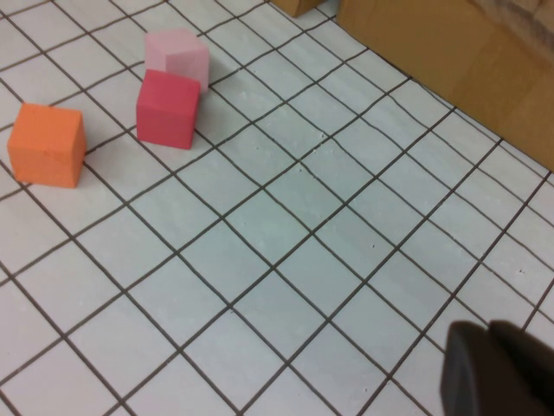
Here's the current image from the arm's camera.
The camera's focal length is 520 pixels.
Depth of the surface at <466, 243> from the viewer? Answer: about 15.2 in
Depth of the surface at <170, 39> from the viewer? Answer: about 15.0 in
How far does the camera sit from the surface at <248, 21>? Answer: about 18.4 in
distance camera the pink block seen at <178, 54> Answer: about 14.4 in
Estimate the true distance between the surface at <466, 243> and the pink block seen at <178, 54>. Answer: about 9.6 in
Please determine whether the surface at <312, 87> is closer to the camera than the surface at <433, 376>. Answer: no
